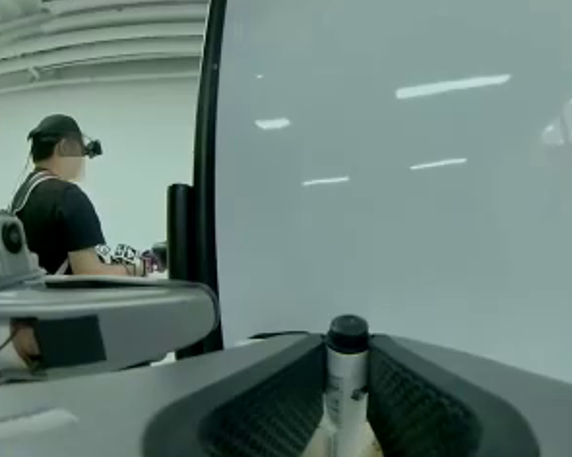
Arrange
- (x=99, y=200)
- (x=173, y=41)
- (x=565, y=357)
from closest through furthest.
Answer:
(x=565, y=357), (x=173, y=41), (x=99, y=200)

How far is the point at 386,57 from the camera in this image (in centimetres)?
23.0

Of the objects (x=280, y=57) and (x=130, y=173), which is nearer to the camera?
(x=280, y=57)

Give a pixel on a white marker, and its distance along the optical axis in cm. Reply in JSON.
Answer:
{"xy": [346, 409], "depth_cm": 11.0}

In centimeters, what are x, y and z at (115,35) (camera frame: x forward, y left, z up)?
(173.6, 127.3, 130.7)

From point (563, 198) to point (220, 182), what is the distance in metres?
0.31

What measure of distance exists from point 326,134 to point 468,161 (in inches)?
4.98

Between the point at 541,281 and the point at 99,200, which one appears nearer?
the point at 541,281

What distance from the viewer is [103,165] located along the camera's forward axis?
7.329 ft

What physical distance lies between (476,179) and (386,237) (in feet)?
0.31

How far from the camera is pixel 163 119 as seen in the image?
2282 millimetres

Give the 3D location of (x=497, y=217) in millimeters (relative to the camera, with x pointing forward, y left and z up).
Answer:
(208, -179, 6)

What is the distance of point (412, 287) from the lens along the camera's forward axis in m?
0.22

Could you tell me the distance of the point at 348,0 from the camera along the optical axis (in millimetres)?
240

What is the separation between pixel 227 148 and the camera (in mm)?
248

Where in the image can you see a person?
[63,213]

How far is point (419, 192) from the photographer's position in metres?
0.22

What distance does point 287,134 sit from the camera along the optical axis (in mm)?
240

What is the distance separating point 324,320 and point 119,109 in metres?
2.70
